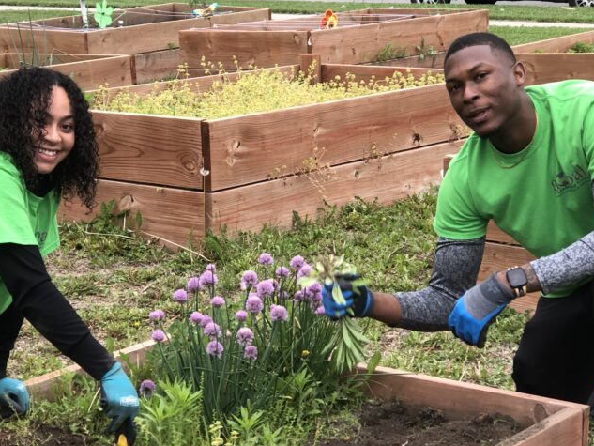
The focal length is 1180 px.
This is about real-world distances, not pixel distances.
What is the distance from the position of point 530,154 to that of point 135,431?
1332mm

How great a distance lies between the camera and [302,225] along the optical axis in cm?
615

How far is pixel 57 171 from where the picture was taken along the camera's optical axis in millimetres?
3296

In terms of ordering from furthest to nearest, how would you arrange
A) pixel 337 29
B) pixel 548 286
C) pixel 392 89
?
pixel 337 29 > pixel 392 89 > pixel 548 286

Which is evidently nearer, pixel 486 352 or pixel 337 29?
pixel 486 352

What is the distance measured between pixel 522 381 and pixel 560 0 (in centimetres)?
1550

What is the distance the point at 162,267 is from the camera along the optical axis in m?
5.66

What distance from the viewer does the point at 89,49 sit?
32.9 ft

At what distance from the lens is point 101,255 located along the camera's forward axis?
5861mm

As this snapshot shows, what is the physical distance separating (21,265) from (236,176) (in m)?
2.91

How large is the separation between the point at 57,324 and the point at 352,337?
0.94 metres

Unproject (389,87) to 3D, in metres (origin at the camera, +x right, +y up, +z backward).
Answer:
(0.59, 0.86, -7.60)

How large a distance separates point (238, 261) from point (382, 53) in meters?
4.22

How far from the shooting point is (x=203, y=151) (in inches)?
224

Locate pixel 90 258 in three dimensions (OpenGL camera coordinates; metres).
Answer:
(-1.04, -0.18, -5.88)

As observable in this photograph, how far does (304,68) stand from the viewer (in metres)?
8.15

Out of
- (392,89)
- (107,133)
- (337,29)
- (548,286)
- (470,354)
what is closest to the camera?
(548,286)

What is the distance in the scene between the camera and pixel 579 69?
26.8ft

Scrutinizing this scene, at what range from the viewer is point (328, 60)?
8.96 metres

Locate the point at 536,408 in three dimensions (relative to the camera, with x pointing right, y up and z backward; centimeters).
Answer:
(68, -53, -336)

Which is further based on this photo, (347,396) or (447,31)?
(447,31)

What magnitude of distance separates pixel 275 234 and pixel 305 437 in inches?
108
